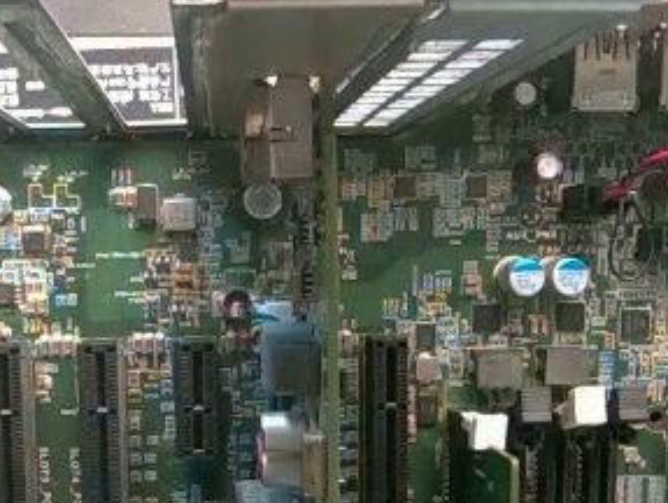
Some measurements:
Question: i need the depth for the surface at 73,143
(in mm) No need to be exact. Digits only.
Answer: 196

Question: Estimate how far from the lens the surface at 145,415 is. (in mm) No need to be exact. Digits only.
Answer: 198

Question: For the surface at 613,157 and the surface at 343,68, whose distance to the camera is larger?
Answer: surface at 613,157

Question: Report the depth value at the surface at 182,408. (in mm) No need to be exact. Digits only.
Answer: 195

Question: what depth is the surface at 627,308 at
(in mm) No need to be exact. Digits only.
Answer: 211

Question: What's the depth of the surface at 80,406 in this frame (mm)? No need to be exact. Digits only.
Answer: 194

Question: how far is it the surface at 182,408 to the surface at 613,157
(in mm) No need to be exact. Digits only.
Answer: 109

